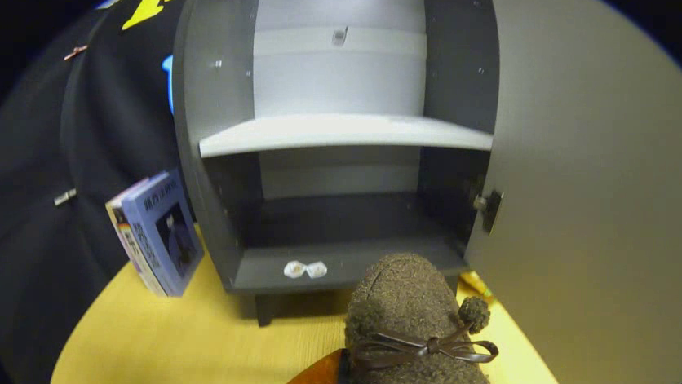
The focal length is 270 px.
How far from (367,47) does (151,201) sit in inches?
19.80

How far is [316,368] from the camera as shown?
103mm

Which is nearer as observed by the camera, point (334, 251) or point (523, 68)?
point (523, 68)

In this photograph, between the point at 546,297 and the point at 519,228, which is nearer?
the point at 546,297

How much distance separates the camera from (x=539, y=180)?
20.8 cm

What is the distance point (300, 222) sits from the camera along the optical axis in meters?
0.455

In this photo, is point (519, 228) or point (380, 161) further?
point (380, 161)

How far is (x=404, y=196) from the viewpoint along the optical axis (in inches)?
22.36

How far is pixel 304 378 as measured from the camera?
9.2cm

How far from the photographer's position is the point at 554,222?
0.615ft

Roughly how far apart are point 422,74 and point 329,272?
0.462 metres

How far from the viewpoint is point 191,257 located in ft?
1.650

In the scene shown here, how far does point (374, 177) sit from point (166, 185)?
430 mm

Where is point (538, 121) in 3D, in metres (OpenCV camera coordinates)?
(0.186, -0.092, 0.200)

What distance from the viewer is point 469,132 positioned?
30.9 centimetres

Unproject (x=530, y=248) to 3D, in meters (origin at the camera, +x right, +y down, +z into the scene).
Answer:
(0.193, 0.056, 0.218)

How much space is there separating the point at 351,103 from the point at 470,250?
37.2 cm

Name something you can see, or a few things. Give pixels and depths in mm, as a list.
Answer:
- dark bottom shelf (336, 263): 343 mm
- fuzzy brown shoe (414, 329): 116 mm
